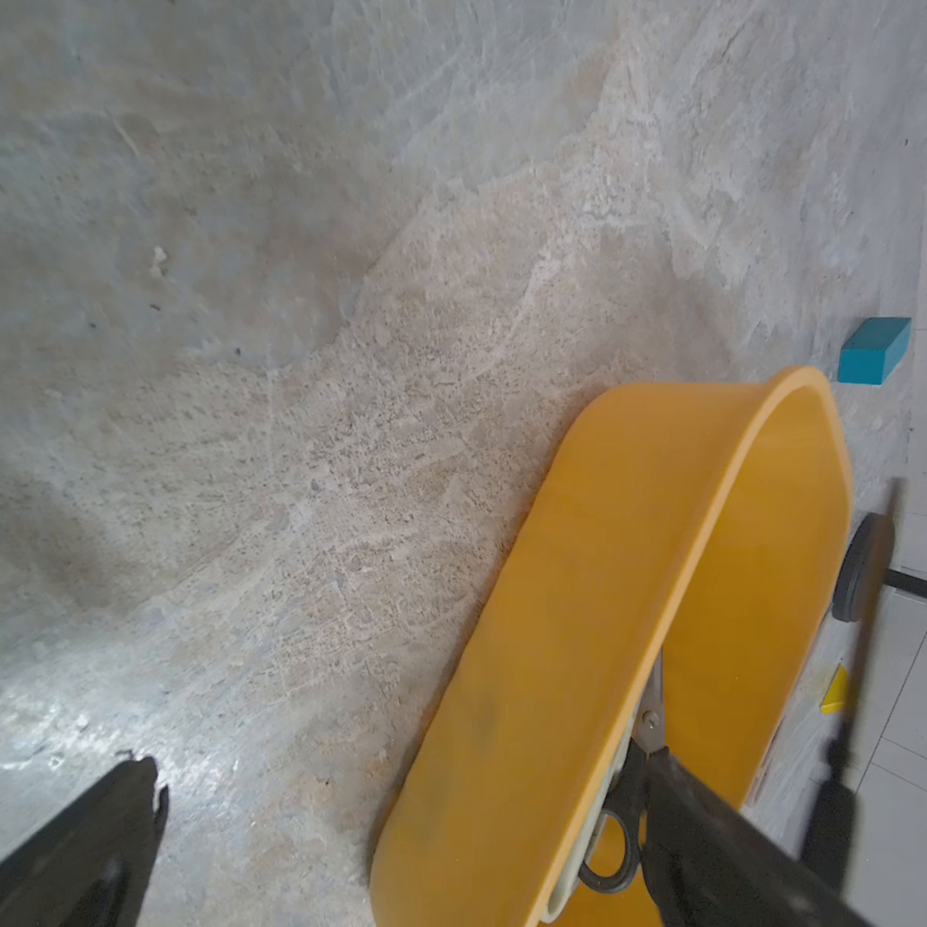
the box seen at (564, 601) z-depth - 15.8 cm
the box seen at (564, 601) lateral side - right
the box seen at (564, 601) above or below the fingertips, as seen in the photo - above
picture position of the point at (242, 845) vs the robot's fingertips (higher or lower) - lower
